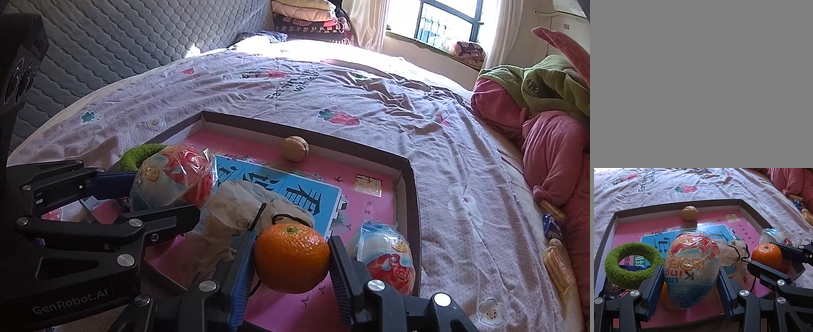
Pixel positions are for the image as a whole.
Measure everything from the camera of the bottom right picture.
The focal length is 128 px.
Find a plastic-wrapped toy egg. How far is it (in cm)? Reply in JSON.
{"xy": [692, 269], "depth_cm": 9.5}
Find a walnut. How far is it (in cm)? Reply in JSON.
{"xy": [689, 213], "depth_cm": 25.5}
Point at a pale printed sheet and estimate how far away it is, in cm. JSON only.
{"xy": [672, 180], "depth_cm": 43.2}
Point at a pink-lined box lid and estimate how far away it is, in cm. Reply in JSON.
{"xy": [753, 214], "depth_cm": 26.4}
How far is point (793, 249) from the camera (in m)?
0.12
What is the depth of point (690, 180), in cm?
44.4
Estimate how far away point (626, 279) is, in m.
0.11
